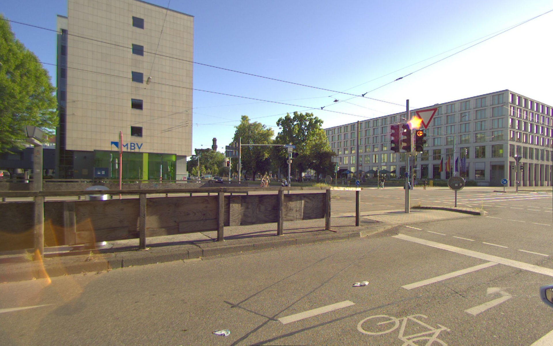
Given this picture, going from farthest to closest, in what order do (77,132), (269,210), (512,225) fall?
(77,132) → (512,225) → (269,210)

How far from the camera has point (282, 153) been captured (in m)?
69.0

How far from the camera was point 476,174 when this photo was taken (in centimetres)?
7495

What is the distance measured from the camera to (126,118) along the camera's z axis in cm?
3519

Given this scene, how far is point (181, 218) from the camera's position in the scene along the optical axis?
213 inches

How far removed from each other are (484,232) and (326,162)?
166ft

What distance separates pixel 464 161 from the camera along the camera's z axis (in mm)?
77458

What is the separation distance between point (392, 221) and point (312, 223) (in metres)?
2.74

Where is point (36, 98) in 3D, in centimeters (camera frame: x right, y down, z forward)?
(-2324, -706, 2722)

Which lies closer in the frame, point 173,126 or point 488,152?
point 173,126

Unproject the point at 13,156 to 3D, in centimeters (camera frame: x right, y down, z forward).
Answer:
(-5203, -355, 5573)

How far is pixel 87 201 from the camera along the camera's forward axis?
4.65 meters

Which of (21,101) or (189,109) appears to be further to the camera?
(189,109)

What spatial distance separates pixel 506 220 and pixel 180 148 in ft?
118

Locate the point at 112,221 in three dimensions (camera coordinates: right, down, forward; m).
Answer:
(-2.83, 0.75, 4.83)

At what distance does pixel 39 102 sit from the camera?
2658 cm

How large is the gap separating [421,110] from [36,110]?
104 feet

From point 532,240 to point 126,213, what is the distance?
9.06 m

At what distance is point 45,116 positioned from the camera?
29.8 metres

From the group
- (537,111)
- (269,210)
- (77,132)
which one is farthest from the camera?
(537,111)

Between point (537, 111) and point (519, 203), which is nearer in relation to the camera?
point (519, 203)

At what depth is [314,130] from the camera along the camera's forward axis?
207 ft

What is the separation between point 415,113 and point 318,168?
49903 mm
